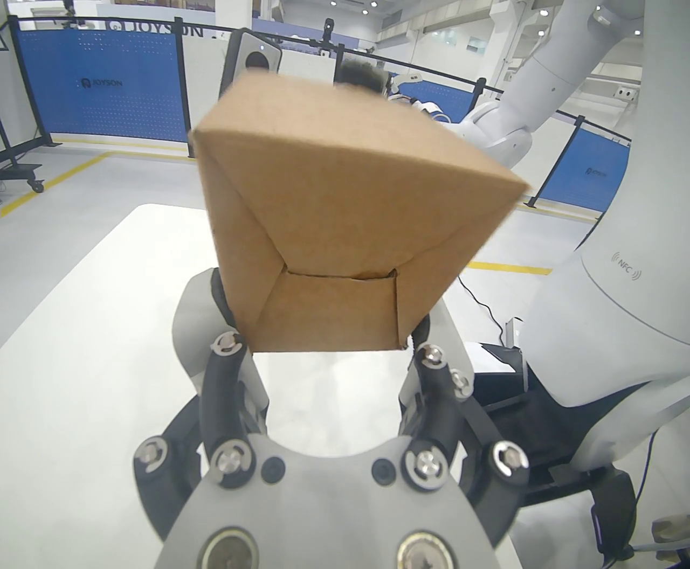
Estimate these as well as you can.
So how far away from us is the spot at (208, 384) in this picture? Report lengths in m. Just the number. -> 0.075
From where this photo was taken, how far away is the spot at (164, 78)? Report lengths in m. Just the number. -> 2.260
How far back from the spot at (353, 421) is the spot at (65, 83) along the optical axis? Report lengths in m. Just the number. -> 1.842
